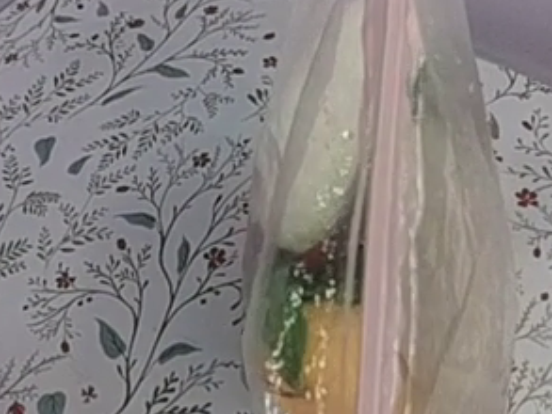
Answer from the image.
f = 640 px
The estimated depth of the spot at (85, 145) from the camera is 19.8 inches.
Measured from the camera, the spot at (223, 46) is 22.7 inches away.
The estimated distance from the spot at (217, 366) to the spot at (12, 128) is 11.3 inches.
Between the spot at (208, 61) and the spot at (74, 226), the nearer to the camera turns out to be the spot at (74, 226).
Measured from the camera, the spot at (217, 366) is 15.1 inches away.
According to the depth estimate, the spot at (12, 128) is 20.5 inches from the camera.
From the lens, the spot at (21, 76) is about 22.2 inches away.
